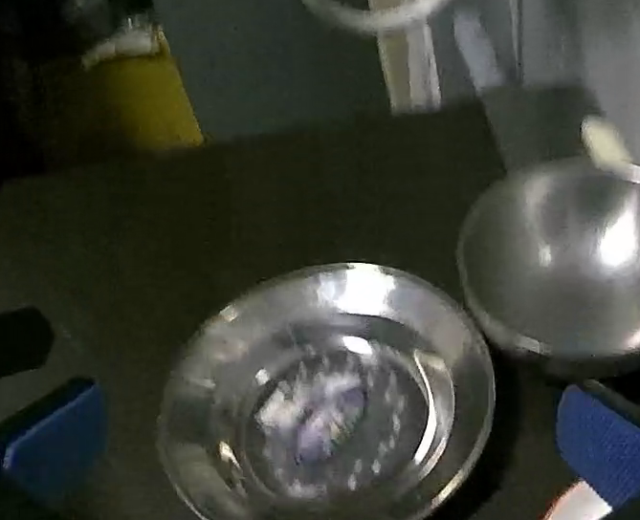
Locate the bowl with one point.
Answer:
(592, 278)

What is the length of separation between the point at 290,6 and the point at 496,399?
36.19 inches

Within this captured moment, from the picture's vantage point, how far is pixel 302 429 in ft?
1.11

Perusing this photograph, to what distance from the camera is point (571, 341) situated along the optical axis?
31.9 centimetres

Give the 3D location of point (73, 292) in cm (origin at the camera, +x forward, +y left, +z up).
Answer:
(44.9, 16.3, -2.3)

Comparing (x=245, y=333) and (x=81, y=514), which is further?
(x=245, y=333)

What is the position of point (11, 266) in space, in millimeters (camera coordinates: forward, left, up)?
(484, 225, -7)

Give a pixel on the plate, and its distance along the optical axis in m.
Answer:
(329,412), 0.343 m

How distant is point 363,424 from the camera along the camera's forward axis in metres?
0.33

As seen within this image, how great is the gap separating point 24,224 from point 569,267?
39.7 centimetres

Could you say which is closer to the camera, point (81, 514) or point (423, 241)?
point (81, 514)

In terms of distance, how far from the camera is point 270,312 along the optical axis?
37.0cm

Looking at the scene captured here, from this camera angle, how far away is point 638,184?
0.33 m

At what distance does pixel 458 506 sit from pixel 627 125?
256 mm

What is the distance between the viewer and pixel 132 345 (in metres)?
0.40

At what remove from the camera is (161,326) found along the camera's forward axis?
16.15 inches

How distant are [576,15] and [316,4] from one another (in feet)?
0.74

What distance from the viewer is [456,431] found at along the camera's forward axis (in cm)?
30.5

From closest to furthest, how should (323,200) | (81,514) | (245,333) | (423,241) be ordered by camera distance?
1. (81,514)
2. (245,333)
3. (423,241)
4. (323,200)
